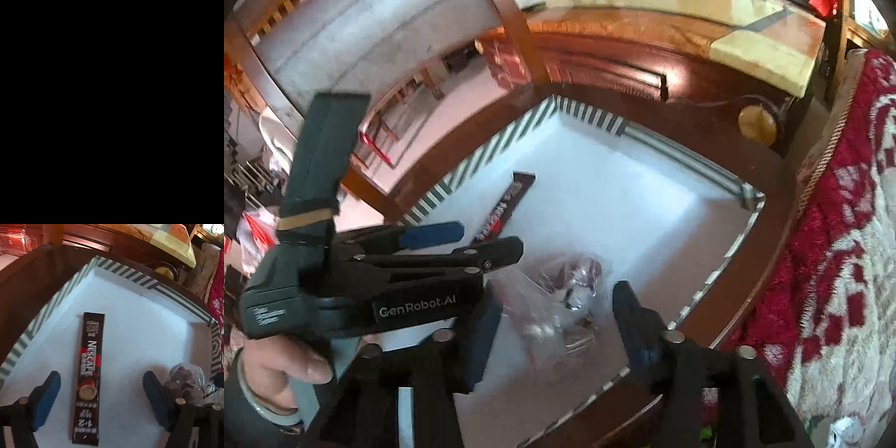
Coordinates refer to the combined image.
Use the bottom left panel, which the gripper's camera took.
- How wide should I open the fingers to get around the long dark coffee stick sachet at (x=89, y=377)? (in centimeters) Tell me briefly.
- Best guess: 2.2 centimetres.
